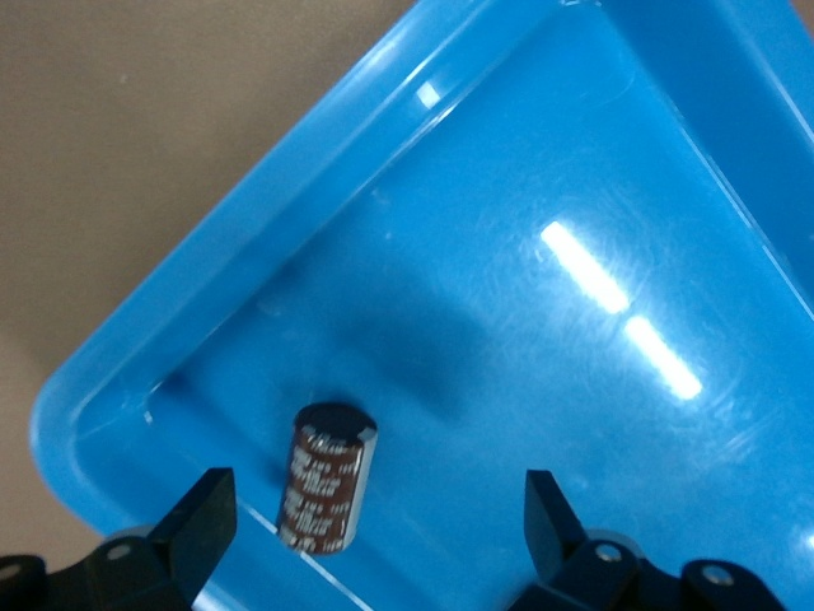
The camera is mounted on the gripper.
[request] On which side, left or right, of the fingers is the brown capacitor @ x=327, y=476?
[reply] left
